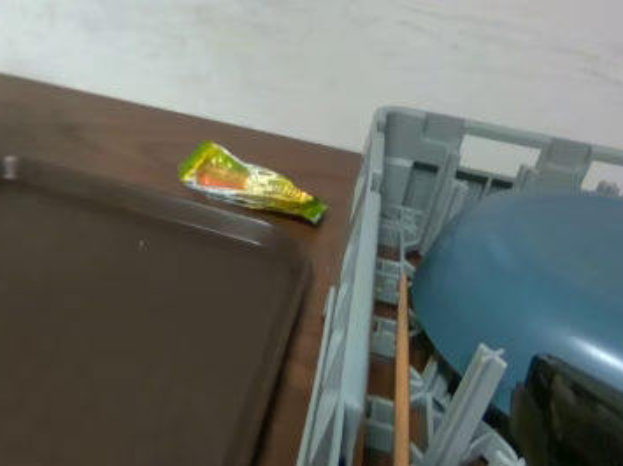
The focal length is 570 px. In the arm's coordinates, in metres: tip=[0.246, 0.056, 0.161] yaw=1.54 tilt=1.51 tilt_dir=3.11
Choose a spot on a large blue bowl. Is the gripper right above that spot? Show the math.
Large blue bowl: pixel (587, 279)
Going straight down, the gripper lands: below the image
Error right in the image ≈ 0.170 m
Error up in the image ≈ 0.147 m
Image right, in the arm's axes = (cos(yaw), sin(yaw)) = (cos(1.54), sin(1.54)) = (0.031, 1.000)
Image up, in the arm's axes = (-sin(yaw), cos(yaw)) = (-1.000, 0.031)
Move = error right · image right + error up · image up = 0.170 · (0.031, 1.000) + 0.147 · (-1.000, 0.031) = (-0.142, 0.175) m
Goal = tip + move = (0.246, 0.056) + (-0.142, 0.175) = (0.104, 0.231) m
Distance to move = √((-0.142)² + 0.175²) = 0.225 m
Lined up (within 0.02 m)? 0.225 ≥ 0.02, so no
